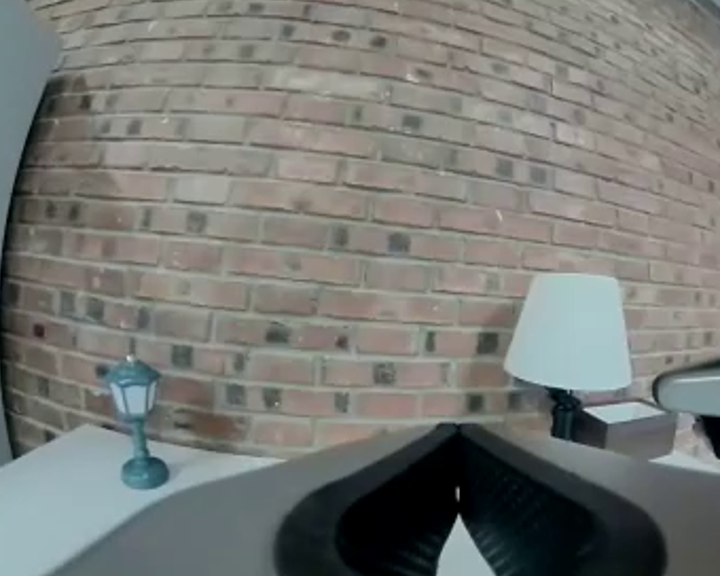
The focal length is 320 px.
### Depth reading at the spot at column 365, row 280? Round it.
57 cm

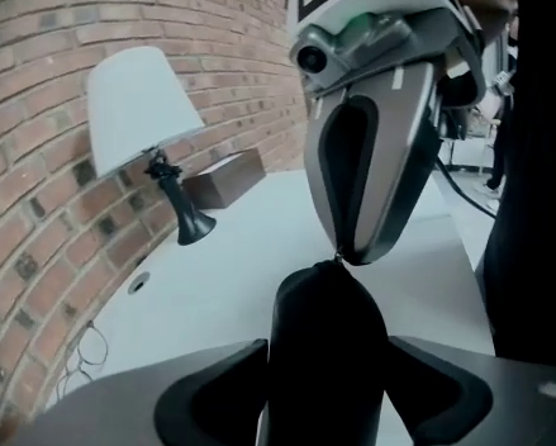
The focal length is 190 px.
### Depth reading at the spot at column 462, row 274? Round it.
15 cm

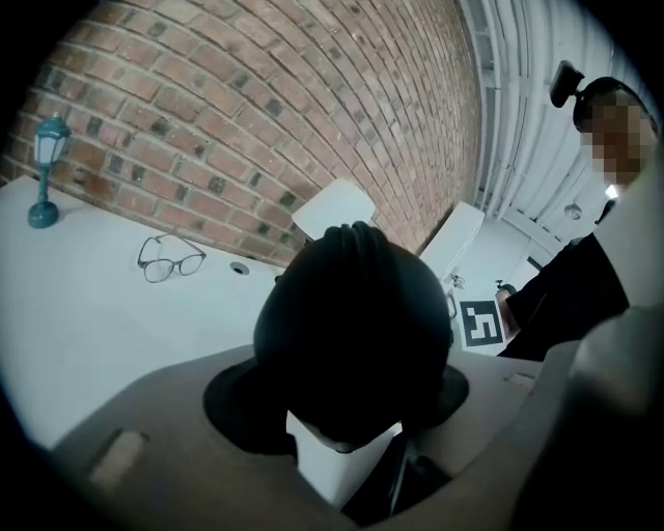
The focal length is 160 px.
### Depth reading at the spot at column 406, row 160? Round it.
62 cm

